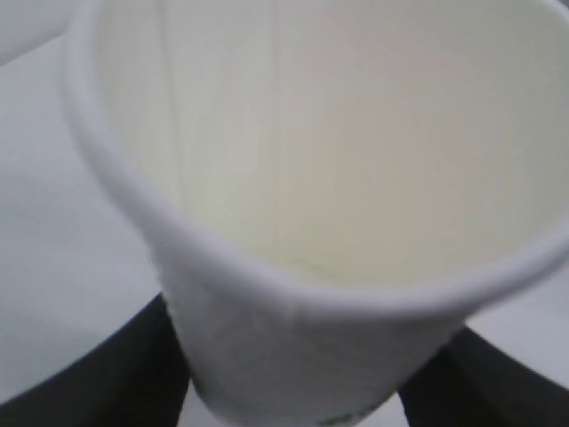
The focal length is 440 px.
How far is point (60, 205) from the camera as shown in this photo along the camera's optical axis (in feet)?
1.050

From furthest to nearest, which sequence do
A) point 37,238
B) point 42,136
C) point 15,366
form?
point 42,136
point 37,238
point 15,366

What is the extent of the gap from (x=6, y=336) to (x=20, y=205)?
0.372 ft

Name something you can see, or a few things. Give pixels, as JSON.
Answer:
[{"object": "cup", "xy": [319, 223]}]

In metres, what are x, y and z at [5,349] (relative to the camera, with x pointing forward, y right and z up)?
(0.232, -0.147, -0.079)

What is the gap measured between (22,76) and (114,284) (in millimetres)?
325

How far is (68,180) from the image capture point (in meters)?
0.341

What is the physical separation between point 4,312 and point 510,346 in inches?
11.14

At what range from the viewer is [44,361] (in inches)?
8.97

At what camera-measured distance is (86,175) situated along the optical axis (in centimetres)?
34.7

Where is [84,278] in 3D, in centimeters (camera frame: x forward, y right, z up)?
(27.0, -12.2, -4.9)

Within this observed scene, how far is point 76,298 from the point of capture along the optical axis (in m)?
0.259

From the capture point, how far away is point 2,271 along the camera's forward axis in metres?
0.272

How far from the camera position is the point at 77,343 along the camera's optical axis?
9.33 inches

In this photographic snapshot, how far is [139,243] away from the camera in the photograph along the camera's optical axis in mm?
293

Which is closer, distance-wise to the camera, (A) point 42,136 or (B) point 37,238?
(B) point 37,238

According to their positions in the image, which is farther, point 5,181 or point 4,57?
point 4,57

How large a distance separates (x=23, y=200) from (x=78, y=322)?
0.415 ft
